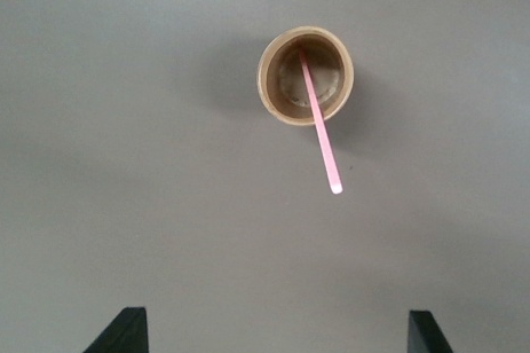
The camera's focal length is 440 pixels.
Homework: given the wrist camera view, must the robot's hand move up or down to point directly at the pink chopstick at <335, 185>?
Up.

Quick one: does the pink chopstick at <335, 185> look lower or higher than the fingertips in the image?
Higher.

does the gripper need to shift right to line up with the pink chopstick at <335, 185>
Yes.

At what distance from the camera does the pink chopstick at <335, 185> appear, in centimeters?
32.3 cm.

